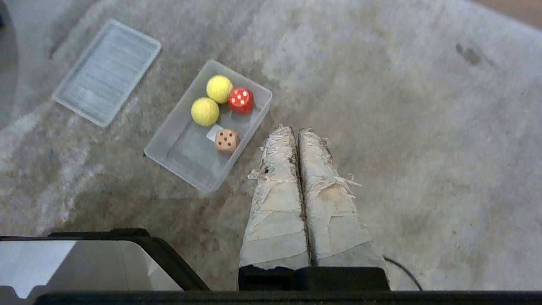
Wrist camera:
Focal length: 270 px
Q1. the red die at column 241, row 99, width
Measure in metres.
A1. 0.061

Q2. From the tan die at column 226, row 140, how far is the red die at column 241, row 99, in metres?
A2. 0.102

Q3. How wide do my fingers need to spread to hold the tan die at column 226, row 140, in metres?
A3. 0.053

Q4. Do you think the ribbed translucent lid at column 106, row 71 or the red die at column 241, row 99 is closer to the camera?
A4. red die

